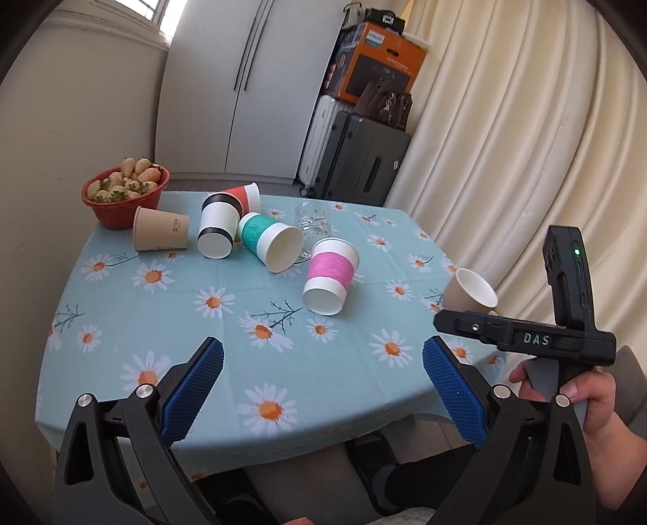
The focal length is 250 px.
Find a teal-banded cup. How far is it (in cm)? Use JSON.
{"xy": [277, 243], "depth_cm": 34.1}
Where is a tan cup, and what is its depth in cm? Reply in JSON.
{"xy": [156, 230], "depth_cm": 29.6}
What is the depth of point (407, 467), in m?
0.40
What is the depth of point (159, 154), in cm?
121.8
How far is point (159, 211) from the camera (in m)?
0.31
